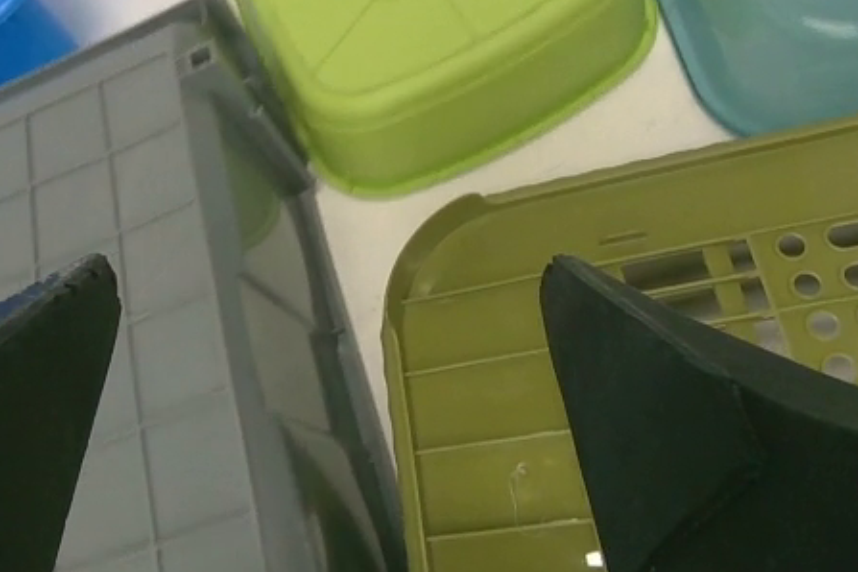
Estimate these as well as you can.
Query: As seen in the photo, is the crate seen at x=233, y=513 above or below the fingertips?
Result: below
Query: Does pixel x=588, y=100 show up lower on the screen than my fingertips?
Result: no
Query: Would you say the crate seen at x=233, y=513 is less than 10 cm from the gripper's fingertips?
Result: no
